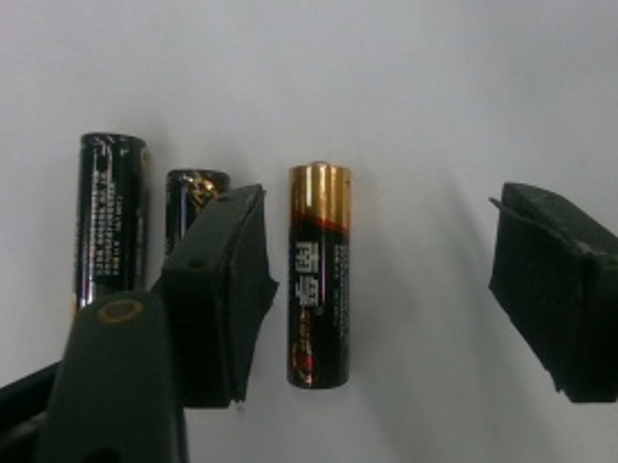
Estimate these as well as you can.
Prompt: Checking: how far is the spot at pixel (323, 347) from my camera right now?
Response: 10.6cm

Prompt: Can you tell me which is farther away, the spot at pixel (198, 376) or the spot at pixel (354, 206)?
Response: the spot at pixel (354, 206)

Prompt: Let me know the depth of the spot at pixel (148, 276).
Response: 12.1cm

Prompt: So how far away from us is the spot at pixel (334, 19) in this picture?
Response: 12.0cm

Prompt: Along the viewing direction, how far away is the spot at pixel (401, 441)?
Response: 11.7cm

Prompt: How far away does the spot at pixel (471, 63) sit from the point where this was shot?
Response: 11.7cm

